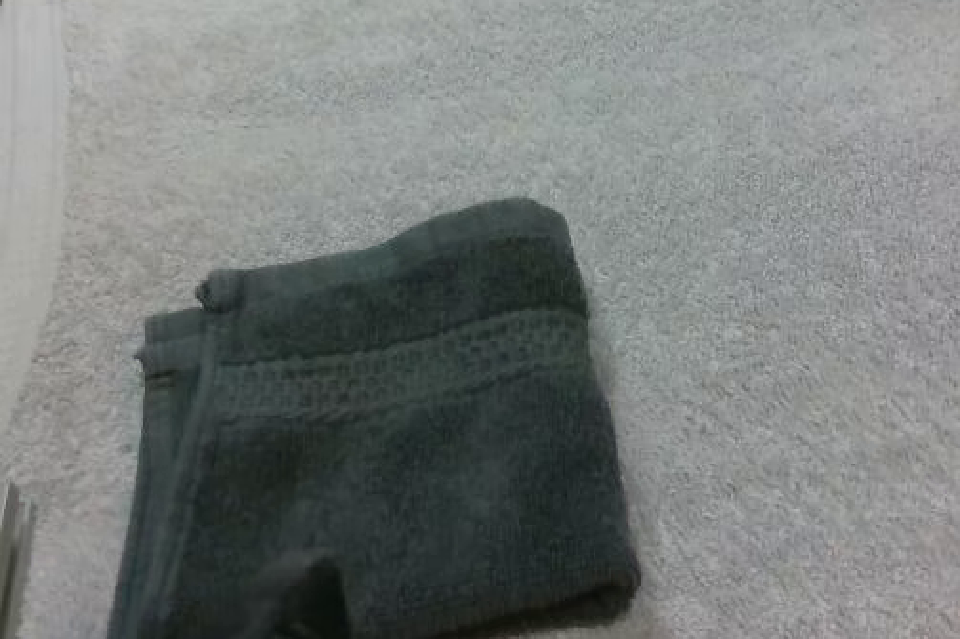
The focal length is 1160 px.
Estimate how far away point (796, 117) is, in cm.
45.1
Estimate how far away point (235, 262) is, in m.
0.426
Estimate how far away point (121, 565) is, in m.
0.338
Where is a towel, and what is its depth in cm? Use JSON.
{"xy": [388, 407], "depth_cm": 35.7}
